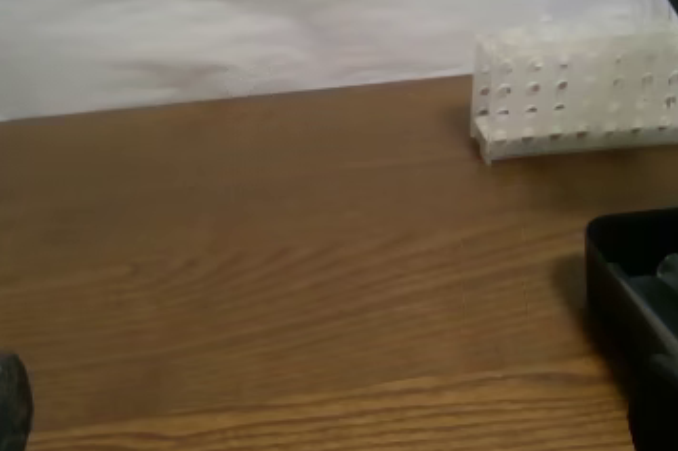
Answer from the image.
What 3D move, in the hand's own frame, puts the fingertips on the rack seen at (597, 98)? right 0.182 m / down 0.089 m / forward 0.382 m
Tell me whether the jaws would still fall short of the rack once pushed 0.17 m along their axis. yes
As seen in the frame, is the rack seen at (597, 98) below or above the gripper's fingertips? above
